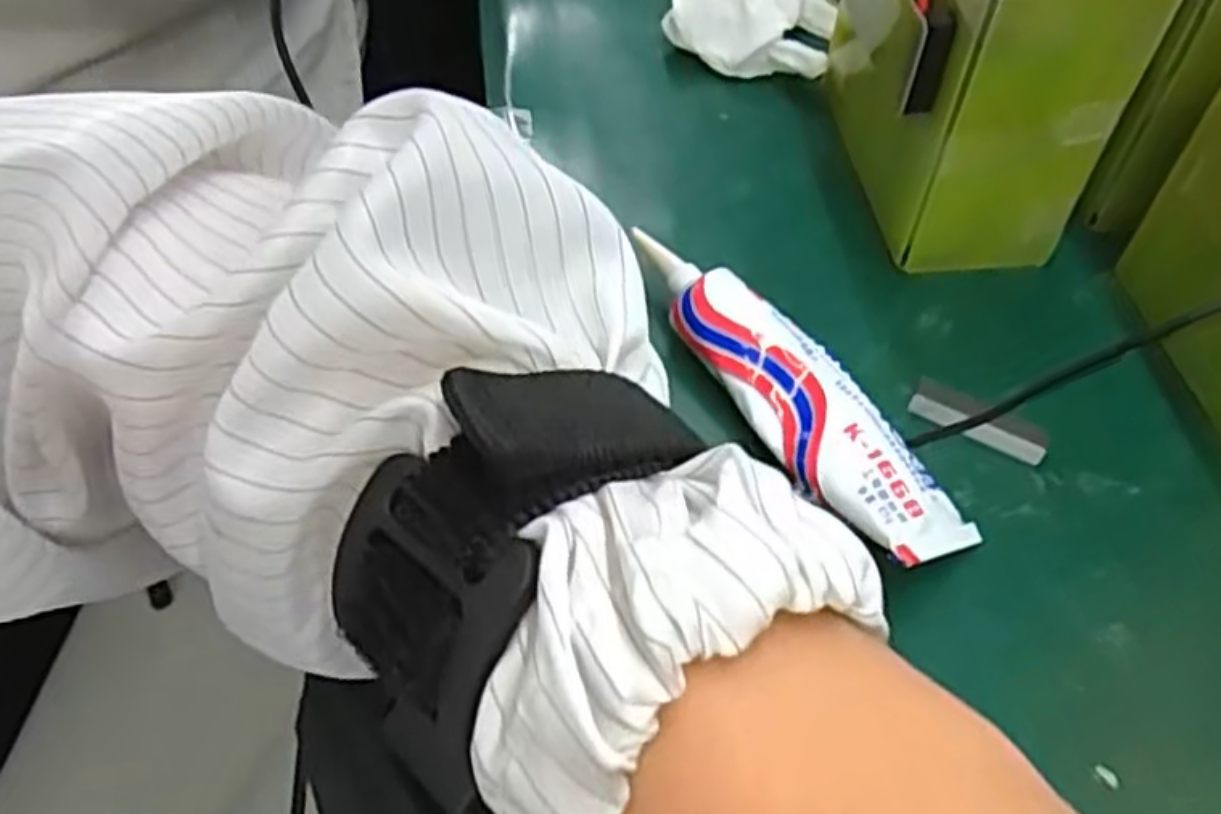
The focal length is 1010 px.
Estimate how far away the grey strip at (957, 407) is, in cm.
38.8
